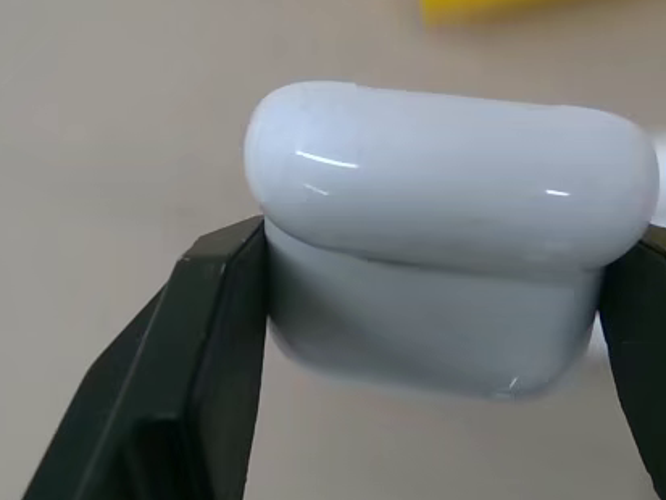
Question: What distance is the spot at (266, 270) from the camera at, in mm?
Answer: I'd estimate 93 millimetres.

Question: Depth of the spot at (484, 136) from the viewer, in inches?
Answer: 3.0 inches or so.

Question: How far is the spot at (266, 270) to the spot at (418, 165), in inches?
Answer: approx 1.2 inches

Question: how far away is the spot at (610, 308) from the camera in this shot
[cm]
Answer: I'd say 8.8 centimetres.

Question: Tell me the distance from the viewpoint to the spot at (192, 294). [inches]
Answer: 3.0 inches from the camera.

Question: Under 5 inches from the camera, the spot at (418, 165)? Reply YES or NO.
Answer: YES

